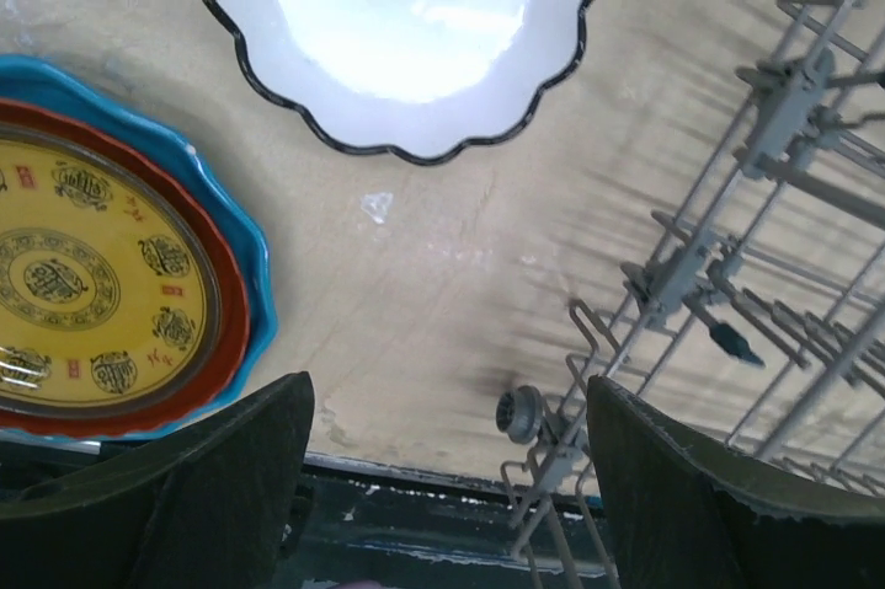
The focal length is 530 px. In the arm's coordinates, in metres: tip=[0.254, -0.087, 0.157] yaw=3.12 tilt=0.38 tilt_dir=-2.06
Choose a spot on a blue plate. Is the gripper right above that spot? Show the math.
Blue plate: at (24, 79)
Spot straight below the gripper: (408, 211)
Offset right in the picture ≈ -0.141 m
Offset up in the picture ≈ 0.068 m
Picture right, in the arm's axes = (cos(yaw), sin(yaw)) = (cos(3.12), sin(3.12)) = (-1.000, 0.022)
Picture up, in the arm's axes = (-sin(yaw), cos(yaw)) = (-0.022, -1.000)
Move = offset right * picture right + offset up * picture up = -0.141 * (-1.000, 0.022) + 0.068 * (-0.022, -1.000) = (0.140, -0.071) m
New position = tip + move = (0.254, -0.087) + (0.140, -0.071) = (0.394, -0.158) m
Distance to move = sqrt(0.140^2 + (-0.071)^2) = 0.157 m
Lined up (within 0.02 m)? 0.157 >= 0.02, so no
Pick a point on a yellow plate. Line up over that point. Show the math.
Yellow plate: at (81, 285)
Spot straight below the gripper: (408, 211)
Offset right in the picture ≈ -0.157 m
Offset up in the picture ≈ -0.024 m
Picture right, in the arm's axes = (cos(yaw), sin(yaw)) = (cos(3.12), sin(3.12)) = (-1.000, 0.022)
Picture up, in the arm's axes = (-sin(yaw), cos(yaw)) = (-0.022, -1.000)
Move = offset right * picture right + offset up * picture up = -0.157 * (-1.000, 0.022) + (-0.024) * (-0.022, -1.000) = (0.158, 0.021) m
New position = tip + move = (0.254, -0.087) + (0.158, 0.021) = (0.412, -0.066) m
Distance to move = sqrt(0.158^2 + 0.021^2) = 0.159 m
Lined up before the move (within 0.02 m)? 0.159 >= 0.02, so no
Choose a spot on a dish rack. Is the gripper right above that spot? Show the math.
Dish rack: at (683, 288)
Spot straight below the gripper: (408, 211)
Offset right in the picture ≈ 0.108 m
Offset up in the picture ≈ -0.010 m
Picture right, in the arm's axes = (cos(yaw), sin(yaw)) = (cos(3.12), sin(3.12)) = (-1.000, 0.022)
Picture up, in the arm's axes = (-sin(yaw), cos(yaw)) = (-0.022, -1.000)
Move = offset right * picture right + offset up * picture up = 0.108 * (-1.000, 0.022) + (-0.010) * (-0.022, -1.000) = (-0.108, 0.012) m
New position = tip + move = (0.254, -0.087) + (-0.108, 0.012) = (0.146, -0.075) m
Distance to move = sqrt((-0.108)^2 + 0.012^2) = 0.109 m
Lined up (within 0.02 m)? 0.109 >= 0.02, so no
